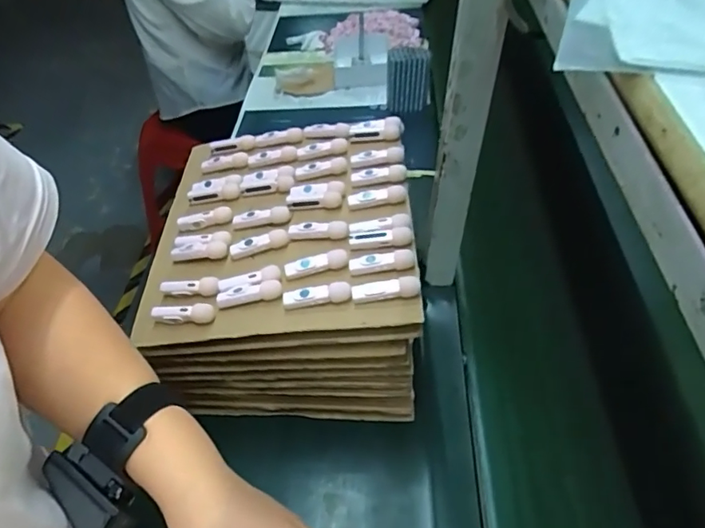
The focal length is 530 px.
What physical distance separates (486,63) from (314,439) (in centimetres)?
46.3

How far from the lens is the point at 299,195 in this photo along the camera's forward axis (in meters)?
0.61

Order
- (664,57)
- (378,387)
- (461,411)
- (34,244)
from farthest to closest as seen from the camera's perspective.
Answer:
(461,411) > (378,387) > (34,244) > (664,57)

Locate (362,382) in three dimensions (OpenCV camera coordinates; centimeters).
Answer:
(1.0, 12.6, 56.2)

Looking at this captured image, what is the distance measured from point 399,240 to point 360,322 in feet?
0.33

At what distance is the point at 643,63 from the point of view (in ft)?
0.81

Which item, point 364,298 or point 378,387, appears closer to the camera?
point 364,298

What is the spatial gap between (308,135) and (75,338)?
44.5 cm

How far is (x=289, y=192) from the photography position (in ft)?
2.04

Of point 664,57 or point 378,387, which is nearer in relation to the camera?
point 664,57

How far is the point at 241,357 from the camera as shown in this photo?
0.53 m

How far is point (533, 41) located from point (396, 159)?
0.20 meters

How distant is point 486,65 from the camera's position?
502 millimetres

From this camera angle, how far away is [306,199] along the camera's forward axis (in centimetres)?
61.1

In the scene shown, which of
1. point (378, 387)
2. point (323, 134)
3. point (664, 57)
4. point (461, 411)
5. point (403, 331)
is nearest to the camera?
point (664, 57)

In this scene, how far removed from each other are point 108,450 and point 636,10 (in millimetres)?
394

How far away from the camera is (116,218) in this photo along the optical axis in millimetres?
2019

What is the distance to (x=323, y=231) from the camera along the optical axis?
56.9cm

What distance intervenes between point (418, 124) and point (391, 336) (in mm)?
634

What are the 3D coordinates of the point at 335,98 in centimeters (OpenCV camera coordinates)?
(-3.7, -35.7, 113.7)

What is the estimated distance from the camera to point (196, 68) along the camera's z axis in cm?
134.1

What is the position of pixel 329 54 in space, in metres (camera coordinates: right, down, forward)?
(-0.056, -0.498, 1.250)

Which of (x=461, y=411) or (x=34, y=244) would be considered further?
(x=461, y=411)
